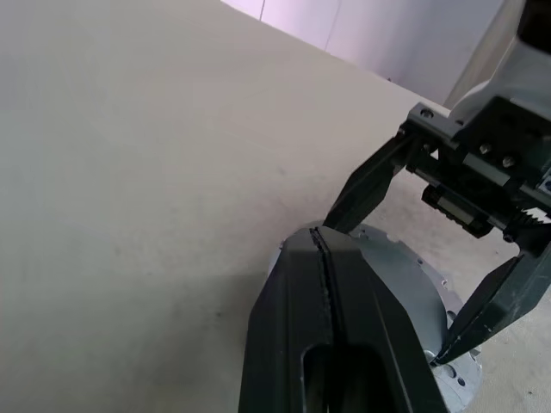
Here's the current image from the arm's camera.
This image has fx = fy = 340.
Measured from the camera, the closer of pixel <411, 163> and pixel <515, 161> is pixel <515, 161>.
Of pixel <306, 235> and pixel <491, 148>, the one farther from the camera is pixel <491, 148>.
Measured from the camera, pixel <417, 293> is 14.3 centimeters away.
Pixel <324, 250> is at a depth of 7.6 centimeters.
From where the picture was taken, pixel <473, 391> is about 12.2 centimeters away.
